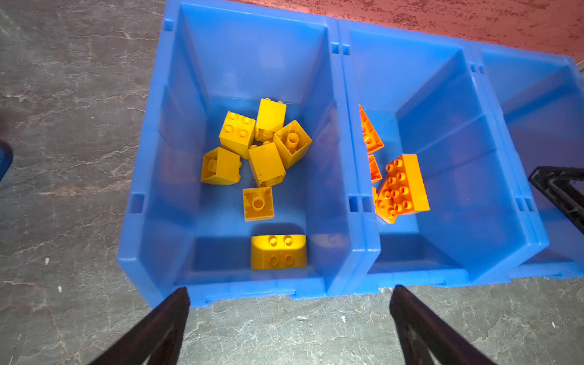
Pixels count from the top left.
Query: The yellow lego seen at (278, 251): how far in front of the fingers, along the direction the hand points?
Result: around 4.0 inches
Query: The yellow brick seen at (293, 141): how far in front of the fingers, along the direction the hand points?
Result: around 6.7 inches
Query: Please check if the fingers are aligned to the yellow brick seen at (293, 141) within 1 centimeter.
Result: no
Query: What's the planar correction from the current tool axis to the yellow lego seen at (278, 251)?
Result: 0.4 inches left; 2.8 inches down
